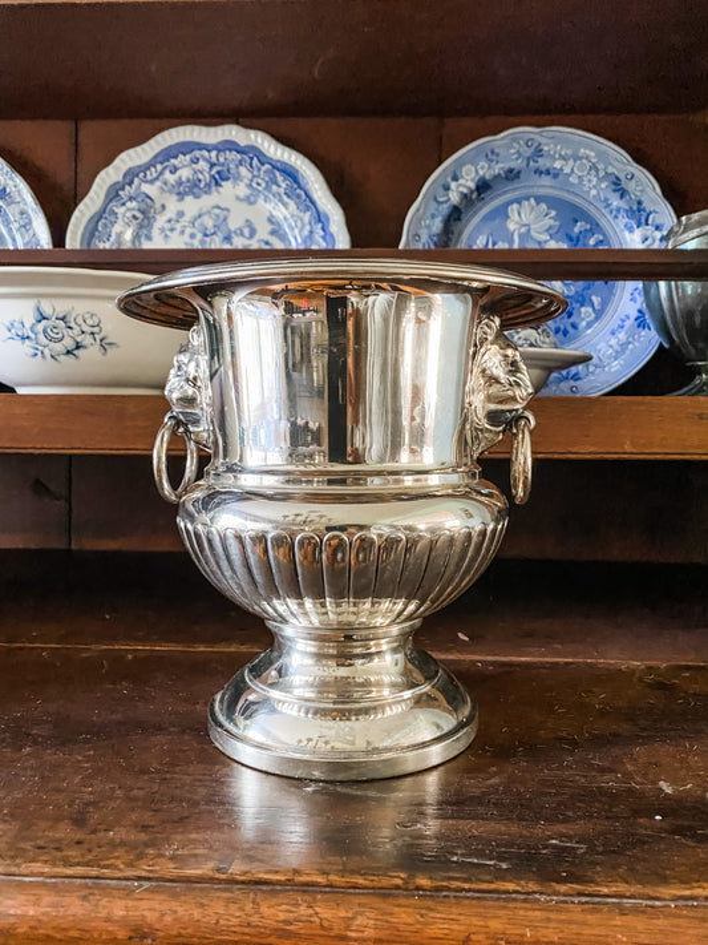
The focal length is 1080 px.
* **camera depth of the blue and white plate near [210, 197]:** 100 cm.
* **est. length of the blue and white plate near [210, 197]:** 24 cm.
